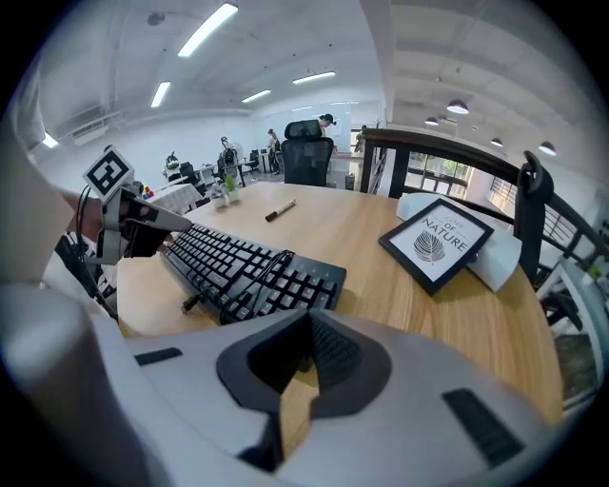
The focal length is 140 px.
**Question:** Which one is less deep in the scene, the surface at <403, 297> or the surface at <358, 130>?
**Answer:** the surface at <403, 297>

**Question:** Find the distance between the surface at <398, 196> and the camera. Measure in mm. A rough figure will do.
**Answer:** 580 mm

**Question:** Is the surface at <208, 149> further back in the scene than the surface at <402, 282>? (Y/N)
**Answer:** Y

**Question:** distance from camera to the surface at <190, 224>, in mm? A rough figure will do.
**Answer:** 187 mm

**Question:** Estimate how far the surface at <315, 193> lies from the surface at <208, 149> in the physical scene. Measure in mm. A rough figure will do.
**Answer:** 5779 mm

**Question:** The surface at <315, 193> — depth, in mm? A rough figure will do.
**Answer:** 566 mm

